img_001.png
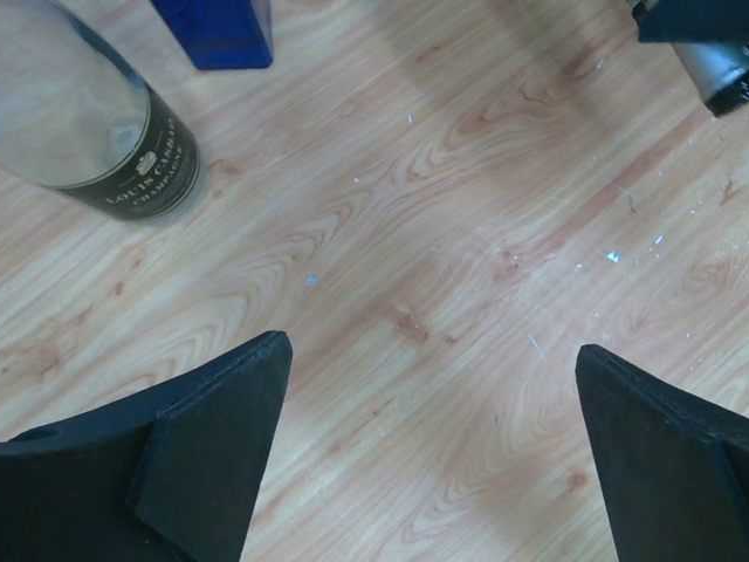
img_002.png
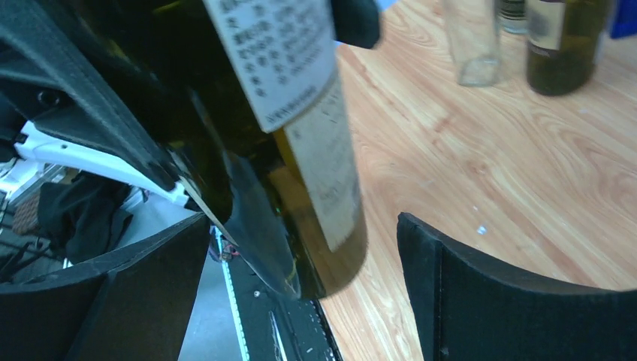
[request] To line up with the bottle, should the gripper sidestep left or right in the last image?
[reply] right
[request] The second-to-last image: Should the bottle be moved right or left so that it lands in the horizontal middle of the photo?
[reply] right
